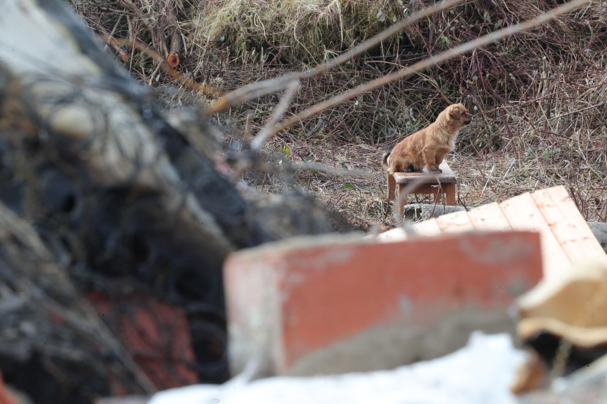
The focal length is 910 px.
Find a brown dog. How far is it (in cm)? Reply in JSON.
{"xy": [426, 144], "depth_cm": 468.9}
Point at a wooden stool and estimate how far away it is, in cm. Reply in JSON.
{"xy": [425, 188], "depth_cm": 403.1}
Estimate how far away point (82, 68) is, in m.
1.39
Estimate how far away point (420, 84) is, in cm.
604.1
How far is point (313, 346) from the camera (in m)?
1.18
